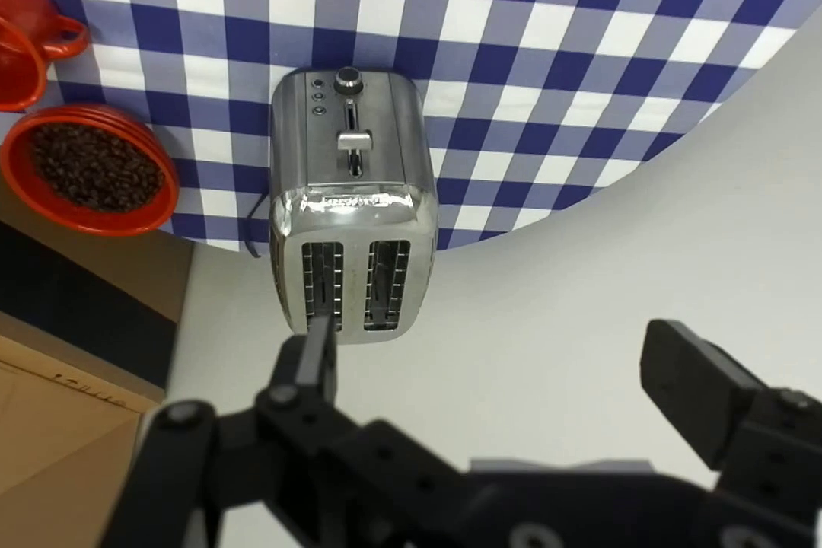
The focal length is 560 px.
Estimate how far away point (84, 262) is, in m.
0.978
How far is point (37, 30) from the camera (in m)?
0.454
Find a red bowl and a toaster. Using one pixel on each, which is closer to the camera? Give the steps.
Red bowl: pixel (92, 221), depth ≈ 60.8 cm
Toaster: pixel (352, 183), depth ≈ 45.0 cm
Compare the depths: 45.0 < 60.8
Closer to the camera: toaster
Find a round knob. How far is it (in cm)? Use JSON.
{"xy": [348, 84], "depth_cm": 50.1}
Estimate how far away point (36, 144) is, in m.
0.550
